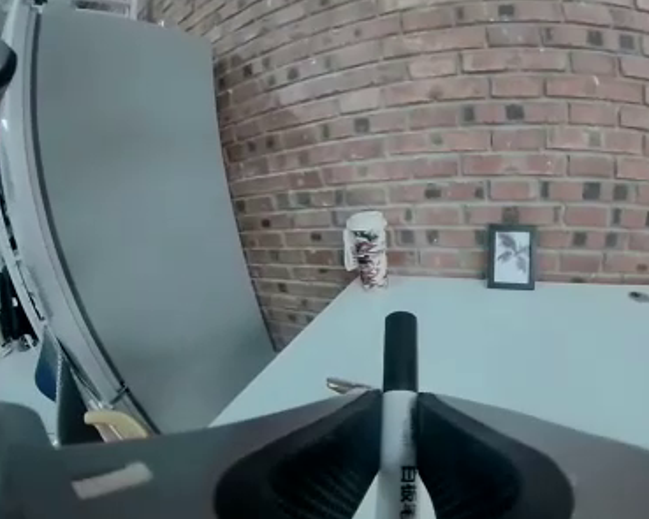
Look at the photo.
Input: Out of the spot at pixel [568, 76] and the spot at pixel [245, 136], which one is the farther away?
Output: The spot at pixel [245, 136]
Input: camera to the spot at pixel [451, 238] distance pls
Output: 58.5 cm
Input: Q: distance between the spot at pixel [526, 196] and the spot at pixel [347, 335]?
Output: 48.6 cm
